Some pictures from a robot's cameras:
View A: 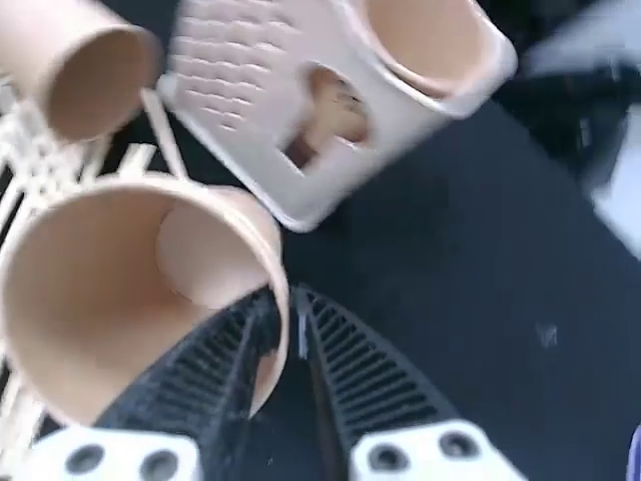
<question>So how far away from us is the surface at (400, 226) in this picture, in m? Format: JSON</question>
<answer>{"estimate_m": 0.357}</answer>
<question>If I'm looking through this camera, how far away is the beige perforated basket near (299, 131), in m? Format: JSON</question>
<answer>{"estimate_m": 0.255}</answer>
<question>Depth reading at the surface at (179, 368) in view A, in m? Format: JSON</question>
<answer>{"estimate_m": 0.098}</answer>
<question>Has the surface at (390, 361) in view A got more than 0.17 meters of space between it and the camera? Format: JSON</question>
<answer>{"estimate": false}</answer>
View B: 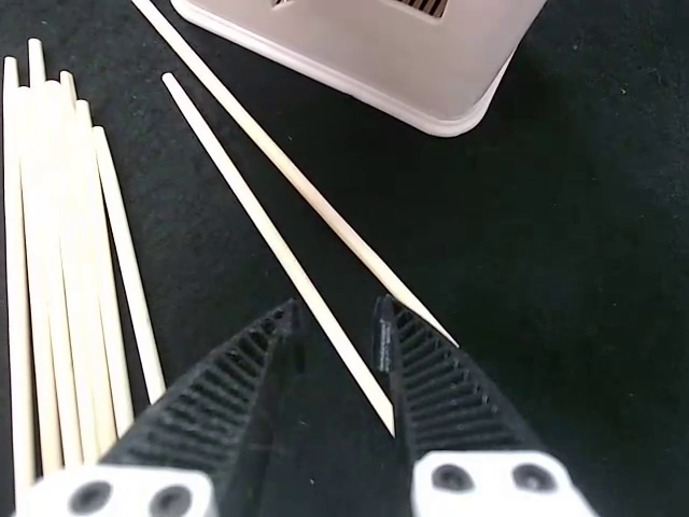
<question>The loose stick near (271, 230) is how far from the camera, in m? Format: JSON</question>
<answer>{"estimate_m": 0.189}</answer>
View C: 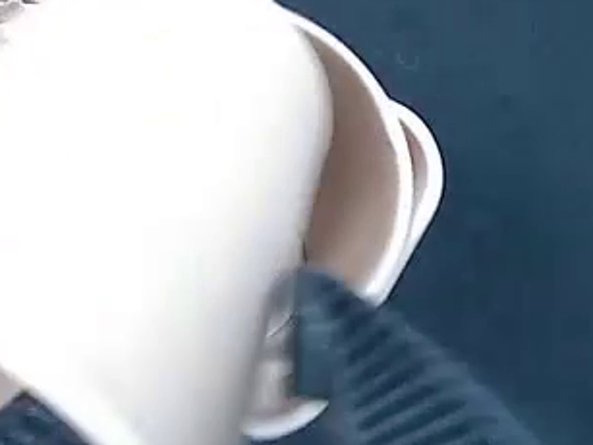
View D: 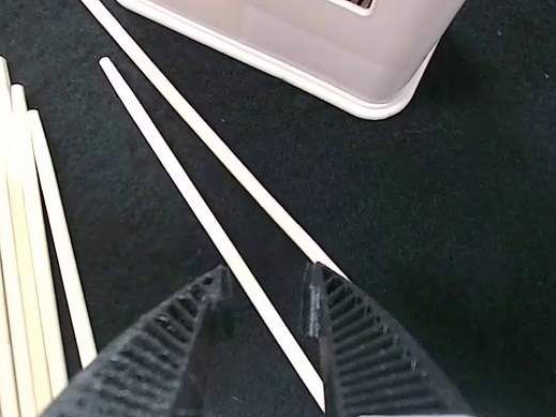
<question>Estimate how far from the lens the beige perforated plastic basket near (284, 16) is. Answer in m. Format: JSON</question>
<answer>{"estimate_m": 0.178}</answer>
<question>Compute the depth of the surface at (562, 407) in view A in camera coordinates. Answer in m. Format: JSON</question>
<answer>{"estimate_m": 0.372}</answer>
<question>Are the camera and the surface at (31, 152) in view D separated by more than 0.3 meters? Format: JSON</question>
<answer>{"estimate": false}</answer>
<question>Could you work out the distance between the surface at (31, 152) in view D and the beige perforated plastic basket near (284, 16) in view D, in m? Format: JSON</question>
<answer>{"estimate_m": 0.113}</answer>
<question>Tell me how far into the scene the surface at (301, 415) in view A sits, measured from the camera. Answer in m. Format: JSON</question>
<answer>{"estimate_m": 0.282}</answer>
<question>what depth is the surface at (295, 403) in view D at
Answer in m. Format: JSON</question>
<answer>{"estimate_m": 0.174}</answer>
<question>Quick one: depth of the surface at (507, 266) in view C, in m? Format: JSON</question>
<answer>{"estimate_m": 0.343}</answer>
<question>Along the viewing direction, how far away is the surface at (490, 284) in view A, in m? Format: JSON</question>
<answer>{"estimate_m": 0.380}</answer>
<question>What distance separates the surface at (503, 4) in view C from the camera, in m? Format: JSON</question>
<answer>{"estimate_m": 0.364}</answer>
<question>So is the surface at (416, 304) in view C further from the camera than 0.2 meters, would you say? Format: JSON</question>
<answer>{"estimate": true}</answer>
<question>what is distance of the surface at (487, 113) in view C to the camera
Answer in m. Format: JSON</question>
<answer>{"estimate_m": 0.354}</answer>
